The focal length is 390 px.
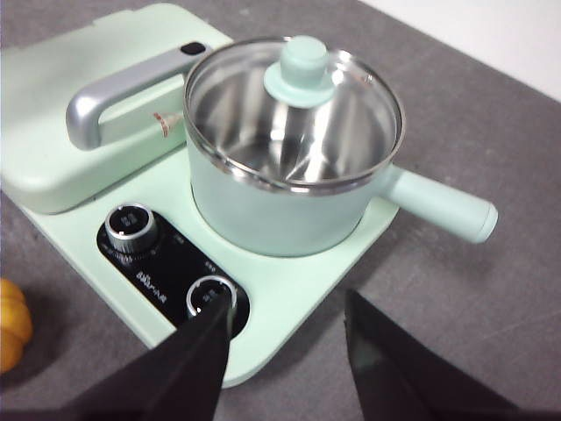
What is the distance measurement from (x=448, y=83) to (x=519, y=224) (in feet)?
0.831

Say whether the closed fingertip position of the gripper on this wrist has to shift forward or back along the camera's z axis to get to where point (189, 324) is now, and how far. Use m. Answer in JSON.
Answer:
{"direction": "back", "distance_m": 0.024}

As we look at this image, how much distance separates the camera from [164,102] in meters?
0.338

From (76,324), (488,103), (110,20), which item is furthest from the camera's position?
(488,103)

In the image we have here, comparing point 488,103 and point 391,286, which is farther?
point 488,103

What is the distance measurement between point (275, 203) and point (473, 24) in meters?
0.554

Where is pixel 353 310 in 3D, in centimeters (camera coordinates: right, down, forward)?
(1.8, 2.7, 10.7)

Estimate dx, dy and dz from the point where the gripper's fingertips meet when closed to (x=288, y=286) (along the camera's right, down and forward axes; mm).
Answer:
(0, 28, 170)

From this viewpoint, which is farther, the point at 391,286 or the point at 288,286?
the point at 391,286

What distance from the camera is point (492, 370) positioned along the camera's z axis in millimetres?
334

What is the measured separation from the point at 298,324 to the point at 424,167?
0.924 feet

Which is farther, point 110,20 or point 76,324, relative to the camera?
point 110,20

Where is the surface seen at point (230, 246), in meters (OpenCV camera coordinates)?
(-0.044, 0.029, 0.307)

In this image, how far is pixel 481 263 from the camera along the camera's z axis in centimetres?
39.9

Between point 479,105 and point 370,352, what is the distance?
56.5 cm

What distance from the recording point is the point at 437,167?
47.7 centimetres

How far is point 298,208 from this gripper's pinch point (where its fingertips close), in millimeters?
134

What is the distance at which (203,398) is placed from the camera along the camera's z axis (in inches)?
3.71

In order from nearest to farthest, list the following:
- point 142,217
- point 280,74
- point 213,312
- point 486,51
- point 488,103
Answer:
point 213,312
point 280,74
point 142,217
point 488,103
point 486,51

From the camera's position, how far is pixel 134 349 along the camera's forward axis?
0.997ft

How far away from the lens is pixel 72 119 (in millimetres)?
284

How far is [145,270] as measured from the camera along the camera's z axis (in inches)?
11.14

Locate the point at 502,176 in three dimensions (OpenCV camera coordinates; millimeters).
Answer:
(261, -39, 482)

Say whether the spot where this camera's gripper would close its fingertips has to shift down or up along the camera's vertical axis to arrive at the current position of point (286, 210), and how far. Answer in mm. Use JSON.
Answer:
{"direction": "up", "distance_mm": 29}

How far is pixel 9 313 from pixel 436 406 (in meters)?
0.292

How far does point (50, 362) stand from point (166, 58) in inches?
9.77

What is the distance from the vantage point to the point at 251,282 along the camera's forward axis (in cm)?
29.1
